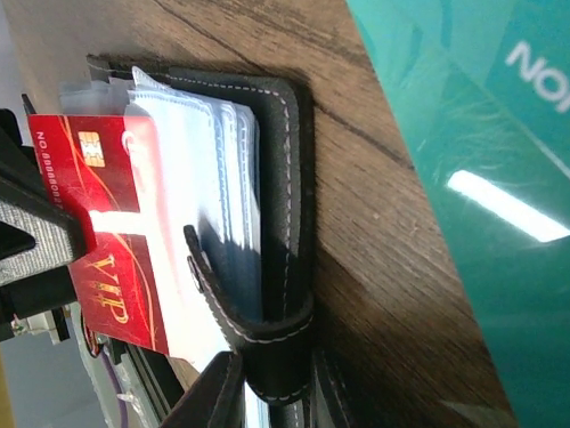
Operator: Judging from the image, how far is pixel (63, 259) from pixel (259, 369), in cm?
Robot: 9.8
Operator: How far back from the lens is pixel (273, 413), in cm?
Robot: 11.3
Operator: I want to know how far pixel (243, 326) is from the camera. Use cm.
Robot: 8.6
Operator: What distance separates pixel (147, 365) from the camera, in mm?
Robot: 281
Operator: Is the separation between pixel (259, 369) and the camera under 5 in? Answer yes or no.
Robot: yes
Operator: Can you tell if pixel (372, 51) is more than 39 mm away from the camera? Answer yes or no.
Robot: yes
